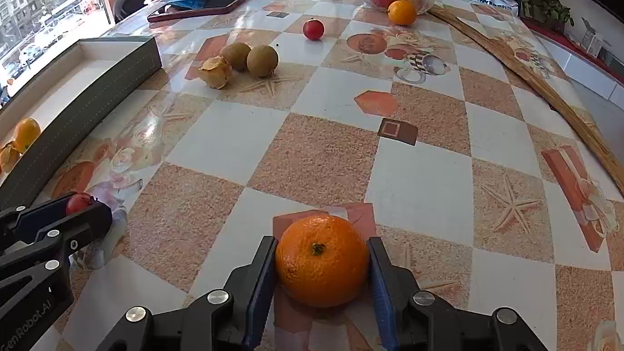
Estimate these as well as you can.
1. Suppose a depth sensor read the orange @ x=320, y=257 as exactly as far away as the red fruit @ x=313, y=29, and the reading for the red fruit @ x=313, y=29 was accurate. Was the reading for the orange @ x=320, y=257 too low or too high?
too high
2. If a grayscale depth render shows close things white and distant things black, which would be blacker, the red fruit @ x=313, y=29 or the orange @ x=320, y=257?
the red fruit
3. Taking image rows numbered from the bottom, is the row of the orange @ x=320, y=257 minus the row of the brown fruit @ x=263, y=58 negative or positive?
negative
